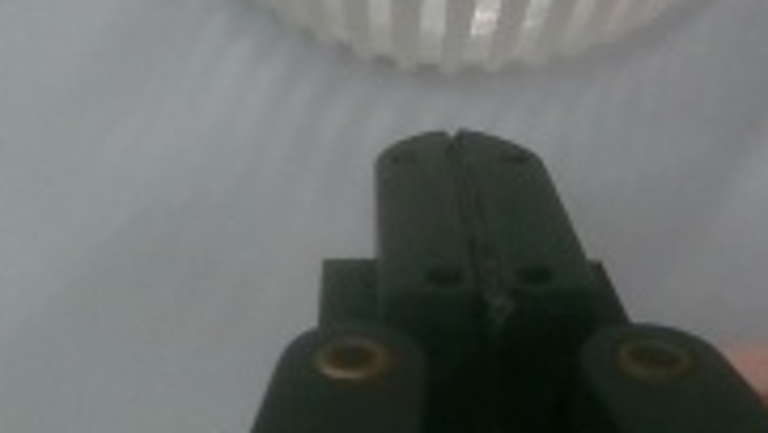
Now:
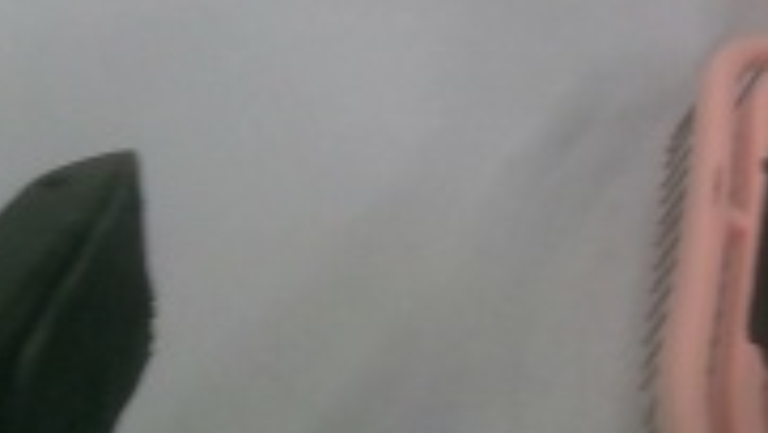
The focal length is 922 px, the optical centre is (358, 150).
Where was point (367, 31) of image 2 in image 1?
out of view
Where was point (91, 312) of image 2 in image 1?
on the gripper
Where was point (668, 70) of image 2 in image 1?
out of view
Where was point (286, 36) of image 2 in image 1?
out of view
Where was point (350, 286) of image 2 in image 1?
out of view
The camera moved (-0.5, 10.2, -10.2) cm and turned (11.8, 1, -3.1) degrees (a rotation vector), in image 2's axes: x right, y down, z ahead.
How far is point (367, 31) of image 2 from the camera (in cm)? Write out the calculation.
Same point in image 1: out of view, so can't triangulate
Depth ≈ 21.7 cm
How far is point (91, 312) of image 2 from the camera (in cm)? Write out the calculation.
Same point in image 1: it moves with the camera, so can't triangulate
Depth ≈ 8.0 cm
